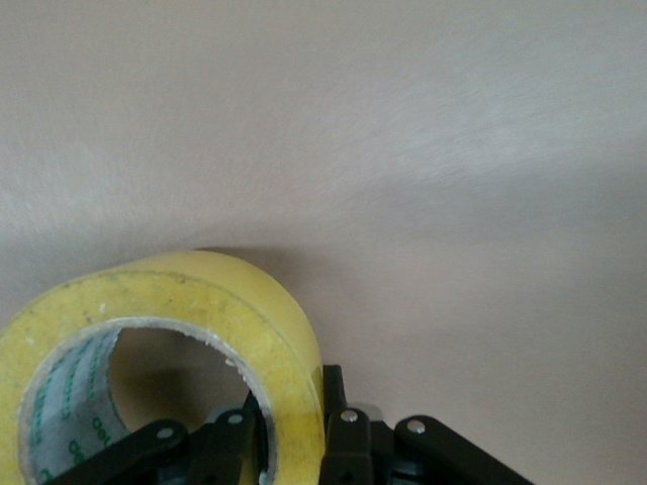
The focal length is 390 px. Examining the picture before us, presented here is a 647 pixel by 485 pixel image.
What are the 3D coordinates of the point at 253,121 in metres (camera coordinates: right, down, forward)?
(-0.030, -0.050, 0.159)

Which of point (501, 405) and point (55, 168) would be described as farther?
point (501, 405)

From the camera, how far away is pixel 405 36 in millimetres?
158

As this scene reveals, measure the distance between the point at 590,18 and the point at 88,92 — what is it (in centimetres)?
20.8

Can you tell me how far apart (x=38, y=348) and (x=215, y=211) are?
0.077 metres

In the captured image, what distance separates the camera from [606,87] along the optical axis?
16.6cm

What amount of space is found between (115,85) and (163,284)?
9.5cm

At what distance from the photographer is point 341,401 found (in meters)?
0.130

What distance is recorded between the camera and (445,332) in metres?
0.174

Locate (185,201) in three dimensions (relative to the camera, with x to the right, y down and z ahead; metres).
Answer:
(-0.058, -0.018, 0.161)

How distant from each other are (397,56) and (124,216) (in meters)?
0.130

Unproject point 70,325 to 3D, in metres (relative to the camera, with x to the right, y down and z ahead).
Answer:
(-0.072, 0.023, 0.109)

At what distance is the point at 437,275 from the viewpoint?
171 mm

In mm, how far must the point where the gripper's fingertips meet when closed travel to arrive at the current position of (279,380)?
51

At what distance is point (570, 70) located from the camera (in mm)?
164

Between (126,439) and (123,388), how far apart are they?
75 mm

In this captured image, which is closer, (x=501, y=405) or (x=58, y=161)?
(x=58, y=161)

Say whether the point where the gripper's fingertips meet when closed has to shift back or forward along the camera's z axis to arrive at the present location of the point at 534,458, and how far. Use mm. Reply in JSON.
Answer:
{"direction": "forward", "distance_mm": 19}

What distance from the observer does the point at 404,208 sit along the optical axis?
167 millimetres

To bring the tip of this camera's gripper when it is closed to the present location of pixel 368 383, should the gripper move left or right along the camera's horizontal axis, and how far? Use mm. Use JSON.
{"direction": "right", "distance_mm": 30}

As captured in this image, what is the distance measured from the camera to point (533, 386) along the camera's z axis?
0.179m

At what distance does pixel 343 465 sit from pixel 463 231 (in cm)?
11.3

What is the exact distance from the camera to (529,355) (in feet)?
0.582

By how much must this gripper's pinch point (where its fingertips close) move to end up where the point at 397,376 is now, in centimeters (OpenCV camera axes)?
(4.3, -0.1, 1.1)
